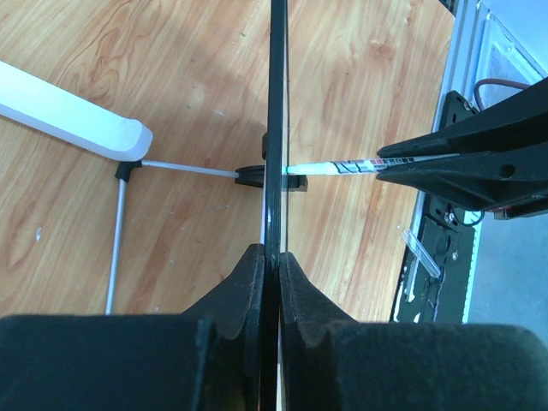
Q: distance camera the spot at (375, 56)
Options: 46.8 cm | 99.3 cm
A: 46.8 cm
Q: Could you figure out which of the spot at (345, 247) and the spot at (431, 157) is farther away?
Options: the spot at (345, 247) | the spot at (431, 157)
A: the spot at (345, 247)
Q: The spot at (510, 134) is how far from the camera?
Options: 22.2 cm | 11.2 cm
A: 22.2 cm
Q: Estimate the distance from the camera to the spot at (14, 66).
Options: 26.9 cm | 38.0 cm | 53.8 cm
A: 26.9 cm
Q: Need depth of the spot at (169, 45) from the camera.
Options: 17.9 cm | 61.4 cm | 33.1 cm | 9.6 cm
A: 33.1 cm
Q: Looking at this photo, what's the depth of the spot at (75, 77)?
Options: 6.2 cm | 13.3 cm | 28.8 cm | 62.4 cm
A: 28.8 cm
Q: Roughly how far is the spot at (14, 66) from the spot at (169, 45) in the actual scene?
Options: 7.0 cm | 21.4 cm | 12.2 cm | 37.3 cm
A: 12.2 cm
